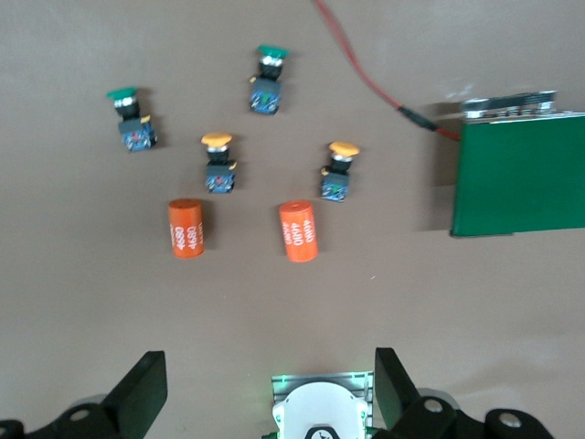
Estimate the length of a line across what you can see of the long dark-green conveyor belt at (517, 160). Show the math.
True size ≈ 17.4 cm
Edges: (517, 93), (517, 231)
Apparent size = 231 - 93 = 138 px
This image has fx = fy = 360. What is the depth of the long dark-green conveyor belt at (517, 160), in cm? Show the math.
Depth = focal length · true size / apparent size = 360 · 17.4 / 138 = 45.4 cm
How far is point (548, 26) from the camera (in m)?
0.436
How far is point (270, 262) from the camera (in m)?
0.574
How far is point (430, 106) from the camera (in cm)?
47.5
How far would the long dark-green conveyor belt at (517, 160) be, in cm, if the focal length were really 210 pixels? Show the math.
Depth = focal length · true size / apparent size = 210 · 17.4 / 138 = 26.5 cm
